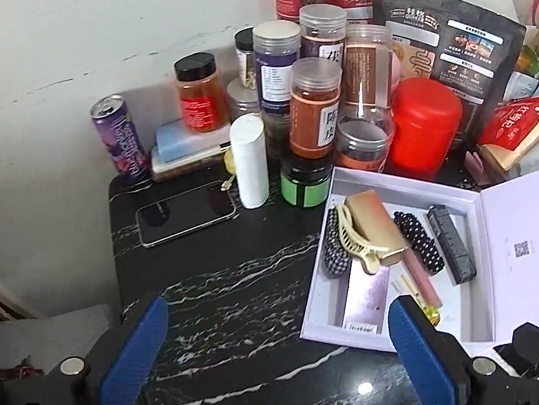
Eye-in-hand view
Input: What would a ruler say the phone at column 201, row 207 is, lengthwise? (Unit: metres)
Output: 0.144 metres
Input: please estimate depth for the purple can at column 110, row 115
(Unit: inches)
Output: 16.4 inches
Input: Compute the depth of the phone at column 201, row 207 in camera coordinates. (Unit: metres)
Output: 0.483 metres
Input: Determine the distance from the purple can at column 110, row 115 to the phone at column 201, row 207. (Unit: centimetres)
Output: 18.8 centimetres
